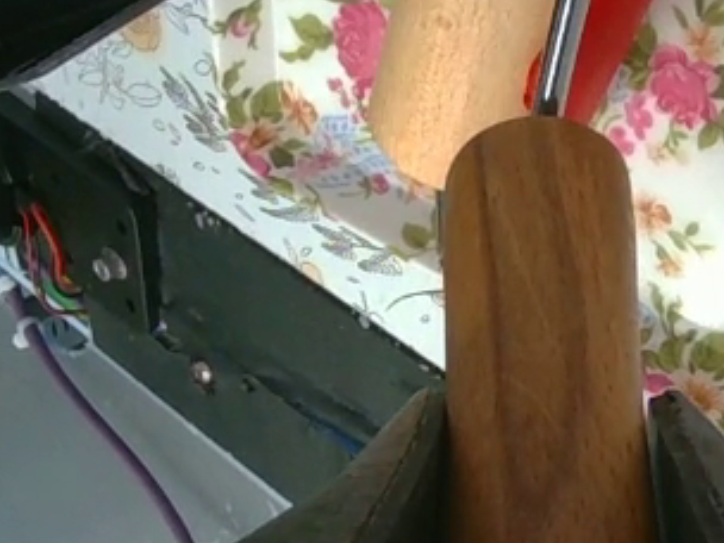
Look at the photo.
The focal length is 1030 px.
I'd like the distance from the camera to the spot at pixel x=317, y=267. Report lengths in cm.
That's 34.7 cm.

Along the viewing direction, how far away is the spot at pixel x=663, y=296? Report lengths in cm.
It's 24.1 cm away.

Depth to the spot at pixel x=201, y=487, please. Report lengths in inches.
The spot at pixel x=201, y=487 sits about 19.3 in away.

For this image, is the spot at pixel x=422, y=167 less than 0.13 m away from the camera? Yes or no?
no

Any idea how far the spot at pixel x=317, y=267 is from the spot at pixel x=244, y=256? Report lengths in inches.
Around 1.5 in, point to point.

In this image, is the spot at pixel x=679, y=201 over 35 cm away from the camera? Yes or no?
no

